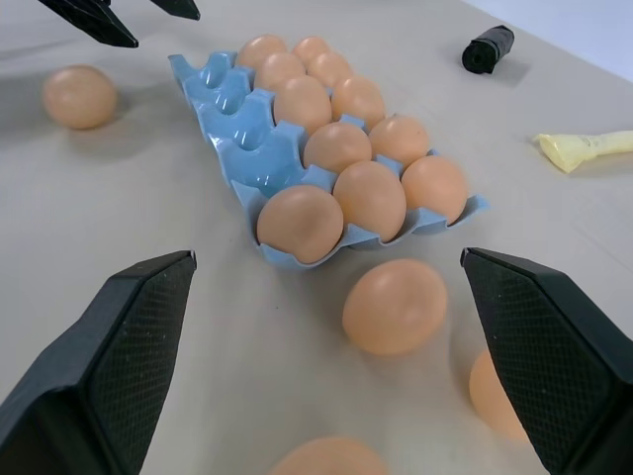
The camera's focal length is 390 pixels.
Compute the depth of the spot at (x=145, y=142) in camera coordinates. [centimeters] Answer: 28.1cm
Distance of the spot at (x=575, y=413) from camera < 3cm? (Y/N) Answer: N
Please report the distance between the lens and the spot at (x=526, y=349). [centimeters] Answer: 7.4cm
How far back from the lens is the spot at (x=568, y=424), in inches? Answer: 2.5in
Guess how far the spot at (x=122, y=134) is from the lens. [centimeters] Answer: 28.4cm
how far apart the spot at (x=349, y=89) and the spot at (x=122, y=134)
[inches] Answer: 6.6in
